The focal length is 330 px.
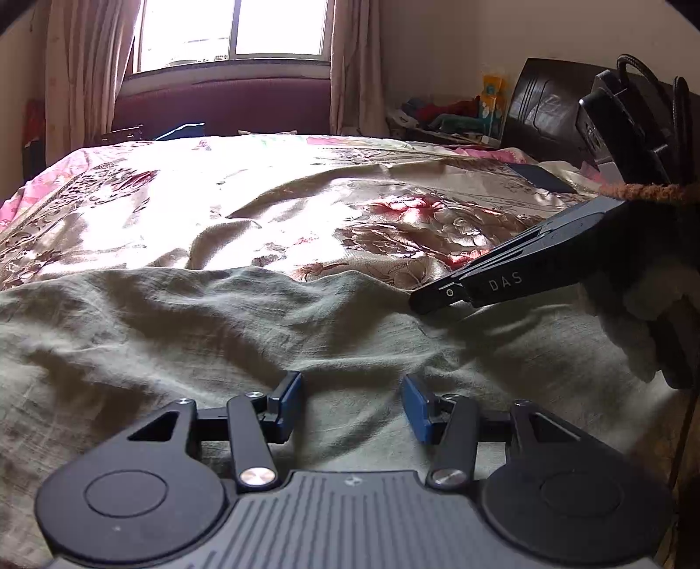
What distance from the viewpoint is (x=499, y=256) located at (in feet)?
0.513

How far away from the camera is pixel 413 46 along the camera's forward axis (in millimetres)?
1652

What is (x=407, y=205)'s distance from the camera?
42.3 cm

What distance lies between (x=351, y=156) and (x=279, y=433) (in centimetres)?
70.4

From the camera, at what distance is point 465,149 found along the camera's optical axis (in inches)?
45.03

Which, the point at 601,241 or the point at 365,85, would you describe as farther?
the point at 365,85

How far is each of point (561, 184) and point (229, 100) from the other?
1.797m

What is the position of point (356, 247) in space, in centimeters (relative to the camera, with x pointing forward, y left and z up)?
(31.4, -0.5, 5.5)

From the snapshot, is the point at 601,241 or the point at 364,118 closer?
the point at 601,241

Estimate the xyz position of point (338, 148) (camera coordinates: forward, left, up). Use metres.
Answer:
(0.792, 0.033, 0.413)

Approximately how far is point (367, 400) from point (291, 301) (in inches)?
2.99

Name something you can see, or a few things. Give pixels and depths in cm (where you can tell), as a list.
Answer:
- window (231, 31)
- dark headboard (551, 104): 107.0 cm
- floral bedspread (262, 197): 40.7 cm

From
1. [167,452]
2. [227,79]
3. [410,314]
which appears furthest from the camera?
[227,79]

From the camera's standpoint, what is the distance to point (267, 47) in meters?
1.679

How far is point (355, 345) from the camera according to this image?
17.5cm

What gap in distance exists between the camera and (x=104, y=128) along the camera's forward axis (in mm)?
1299

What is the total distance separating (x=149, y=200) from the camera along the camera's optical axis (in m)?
0.376

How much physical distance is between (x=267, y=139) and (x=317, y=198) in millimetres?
580
